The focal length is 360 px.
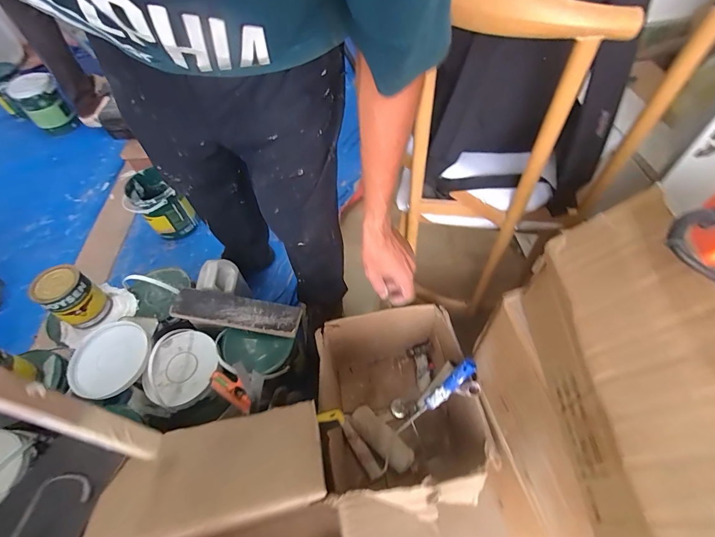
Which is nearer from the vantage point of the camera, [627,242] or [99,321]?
[627,242]

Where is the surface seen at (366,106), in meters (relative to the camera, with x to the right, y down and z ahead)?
(0.010, -0.186, 0.415)

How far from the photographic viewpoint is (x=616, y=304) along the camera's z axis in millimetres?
336

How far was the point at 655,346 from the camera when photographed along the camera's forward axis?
29.7 centimetres

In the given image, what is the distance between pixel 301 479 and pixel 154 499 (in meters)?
0.174

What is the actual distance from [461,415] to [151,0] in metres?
0.927

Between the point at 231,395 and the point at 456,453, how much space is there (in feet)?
1.832

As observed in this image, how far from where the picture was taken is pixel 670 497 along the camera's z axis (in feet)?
0.874

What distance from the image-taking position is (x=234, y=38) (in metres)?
0.228

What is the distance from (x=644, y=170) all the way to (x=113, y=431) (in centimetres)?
101.4

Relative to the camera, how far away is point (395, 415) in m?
0.920

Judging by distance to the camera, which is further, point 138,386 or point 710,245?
point 138,386

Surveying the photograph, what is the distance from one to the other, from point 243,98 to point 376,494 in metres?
0.541

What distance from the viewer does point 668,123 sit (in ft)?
2.363

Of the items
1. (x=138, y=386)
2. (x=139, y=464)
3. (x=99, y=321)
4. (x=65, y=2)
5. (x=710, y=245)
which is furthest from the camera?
(x=99, y=321)

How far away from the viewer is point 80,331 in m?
0.919

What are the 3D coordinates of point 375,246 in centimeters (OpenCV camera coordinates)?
(2.7, -3.2, 53.4)

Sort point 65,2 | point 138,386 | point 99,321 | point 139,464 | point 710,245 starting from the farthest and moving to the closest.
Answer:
point 99,321
point 138,386
point 139,464
point 710,245
point 65,2

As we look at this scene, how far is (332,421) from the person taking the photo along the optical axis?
0.586 m

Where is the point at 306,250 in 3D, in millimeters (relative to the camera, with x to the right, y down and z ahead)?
(-100, -35, 708)

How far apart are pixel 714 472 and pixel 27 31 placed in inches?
92.01

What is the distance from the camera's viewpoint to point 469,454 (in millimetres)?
836

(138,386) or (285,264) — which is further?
(285,264)
